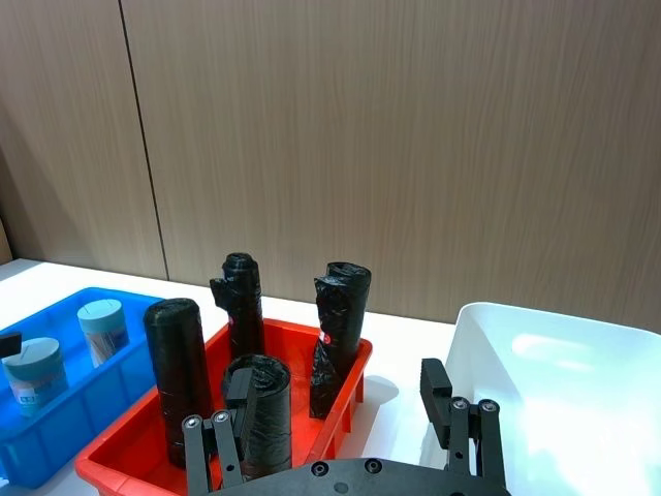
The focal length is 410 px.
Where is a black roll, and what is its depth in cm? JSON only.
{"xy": [172, 328], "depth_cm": 32.8}
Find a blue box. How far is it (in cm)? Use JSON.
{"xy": [37, 444], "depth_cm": 35.3}
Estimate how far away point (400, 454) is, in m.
0.398
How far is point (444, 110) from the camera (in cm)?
51.4
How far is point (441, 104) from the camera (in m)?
0.514
